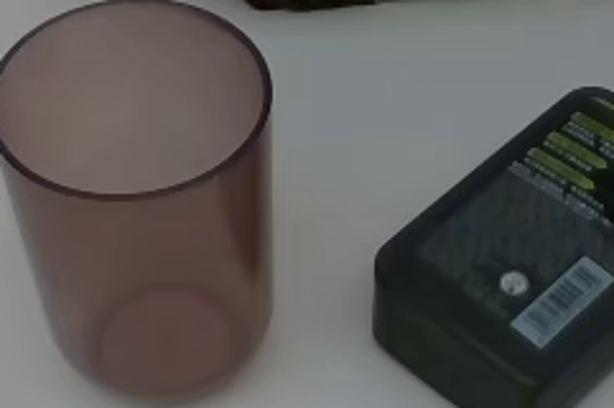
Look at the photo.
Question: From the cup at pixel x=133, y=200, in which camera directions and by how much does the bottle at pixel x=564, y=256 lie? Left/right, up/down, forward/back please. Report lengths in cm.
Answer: right: 11.0 centimeters, down: 1.0 centimeters, forward: 7.3 centimeters

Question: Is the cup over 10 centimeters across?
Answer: no

